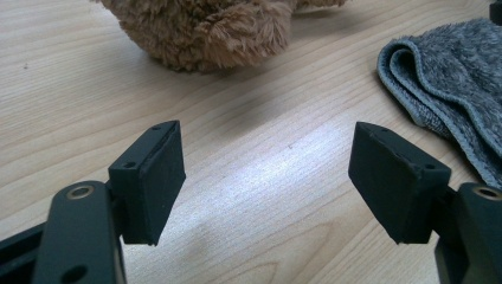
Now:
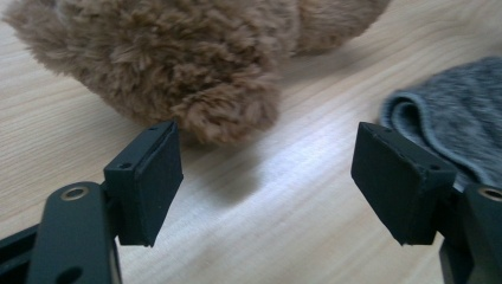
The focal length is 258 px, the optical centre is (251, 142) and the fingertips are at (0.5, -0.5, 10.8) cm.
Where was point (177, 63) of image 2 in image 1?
out of view
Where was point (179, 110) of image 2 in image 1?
[203, 27]
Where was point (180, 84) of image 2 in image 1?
[204, 4]
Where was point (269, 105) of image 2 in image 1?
[281, 29]
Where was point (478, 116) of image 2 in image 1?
[467, 64]
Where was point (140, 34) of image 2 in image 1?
out of view
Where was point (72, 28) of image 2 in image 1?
out of view
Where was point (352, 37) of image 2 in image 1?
out of view
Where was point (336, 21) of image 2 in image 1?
out of view
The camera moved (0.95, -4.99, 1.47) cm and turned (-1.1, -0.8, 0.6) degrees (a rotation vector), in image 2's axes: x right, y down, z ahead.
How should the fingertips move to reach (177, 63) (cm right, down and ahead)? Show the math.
In image 1: out of view, so can't triangulate
Depth ≈ 12.0 cm
Right of the camera = (x − centre x) × depth ÷ focal length = (177 − 251) × 12.0 ÷ 258 = -3.4 cm
Down from the camera = (y − centre y) × depth ÷ focal length = (63 − 142) × 12.0 ÷ 258 = -3.7 cm
From the fingertips = (right, down, depth) − fingertips = (-3.4, -3.7, 12.0) − (0.5, -0.5, 10.8) = (-3.9, -3.2, 1.2) cm
Between the fingers? no
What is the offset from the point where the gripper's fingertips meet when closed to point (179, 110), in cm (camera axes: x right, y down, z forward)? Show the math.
In image 1: (203, 27)
Lens distortion: small
With the camera's turn undone = (203, 27) rotated by (1.1, 0.8, -0.6) degrees = (205, 22)
Shift in y = 22 − 110 = -88 px
Pixels from centre = 22 − 142 = -120 px
Depth = (focal length × move down − pixels from centre × move ahead) ÷ shift = (258 × (-4.99) − (-120) × 1.47) ÷ (-88) = (-1287.42 − (-176.4)) ÷ (-88) = -1111.02 ÷ (-88) = 12.6 cm
Right of the camera = (x − centre x) × depth ÷ focal length = (179 − 251) × 12.6 ÷ 258 = -3.5 cm
Down from the camera = (y − centre y) × depth ÷ focal length = (110 − 142) × 12.6 ÷ 258 = -1.6 cm
From the fingertips = (right, down, depth) − fingertips = (-3.5, -1.6, 12.6) − (0.5, -0.5, 10.8) = (-4.0, -1.1, 1.8) cm
Between the fingers? no
